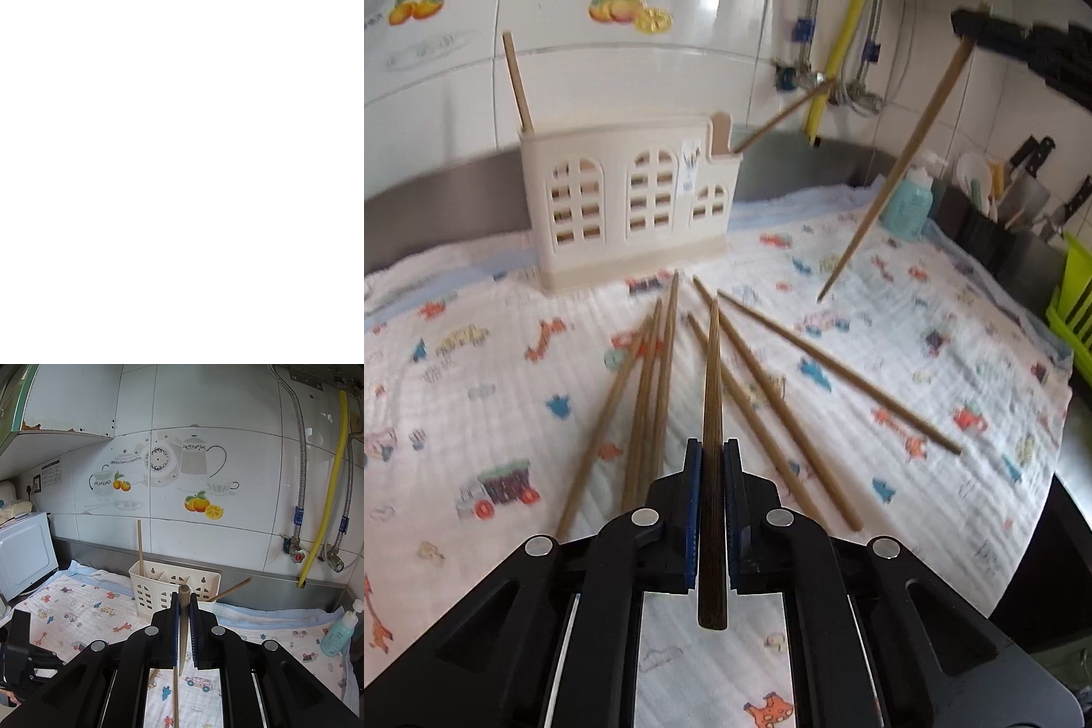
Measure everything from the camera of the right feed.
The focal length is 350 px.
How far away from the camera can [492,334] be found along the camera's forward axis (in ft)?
0.74

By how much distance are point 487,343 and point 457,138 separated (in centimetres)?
23.6

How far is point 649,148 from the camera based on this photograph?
0.22 meters

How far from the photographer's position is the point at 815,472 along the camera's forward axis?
0.633ft

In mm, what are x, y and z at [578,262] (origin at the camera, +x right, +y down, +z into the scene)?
(-124, -84, 259)

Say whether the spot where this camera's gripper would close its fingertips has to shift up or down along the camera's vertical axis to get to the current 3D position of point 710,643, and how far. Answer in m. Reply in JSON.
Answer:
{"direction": "down", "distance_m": 0.095}

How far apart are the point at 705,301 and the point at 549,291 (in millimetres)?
137

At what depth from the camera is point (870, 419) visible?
22.6cm

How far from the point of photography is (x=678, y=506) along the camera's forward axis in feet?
0.26

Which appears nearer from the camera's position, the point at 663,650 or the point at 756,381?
the point at 663,650

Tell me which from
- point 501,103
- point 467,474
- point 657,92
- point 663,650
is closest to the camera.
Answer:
point 663,650

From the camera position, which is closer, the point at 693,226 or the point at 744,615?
the point at 744,615

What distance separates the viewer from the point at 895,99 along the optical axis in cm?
46.0

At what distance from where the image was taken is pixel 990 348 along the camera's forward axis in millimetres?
321

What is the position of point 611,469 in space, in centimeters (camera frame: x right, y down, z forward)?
(-6.3, 5.8, 17.6)

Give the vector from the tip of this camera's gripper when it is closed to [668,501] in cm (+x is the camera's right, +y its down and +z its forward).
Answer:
(-1.0, 0.2, -4.7)

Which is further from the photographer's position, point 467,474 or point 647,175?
point 647,175

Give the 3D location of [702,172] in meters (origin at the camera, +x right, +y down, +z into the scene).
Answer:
(-0.020, -0.163, 0.262)

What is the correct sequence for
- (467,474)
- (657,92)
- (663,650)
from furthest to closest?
(657,92), (467,474), (663,650)

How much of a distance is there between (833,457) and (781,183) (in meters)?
0.44

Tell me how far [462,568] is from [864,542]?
220mm

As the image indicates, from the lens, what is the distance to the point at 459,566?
114mm

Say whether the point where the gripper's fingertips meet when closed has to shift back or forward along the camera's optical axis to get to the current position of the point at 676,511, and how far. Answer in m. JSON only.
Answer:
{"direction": "back", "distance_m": 0.052}

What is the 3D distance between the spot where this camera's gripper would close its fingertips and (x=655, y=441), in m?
0.07

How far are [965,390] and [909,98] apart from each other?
1.861 ft

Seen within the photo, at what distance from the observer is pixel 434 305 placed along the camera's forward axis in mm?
233

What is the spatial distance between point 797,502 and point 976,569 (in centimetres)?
14.0
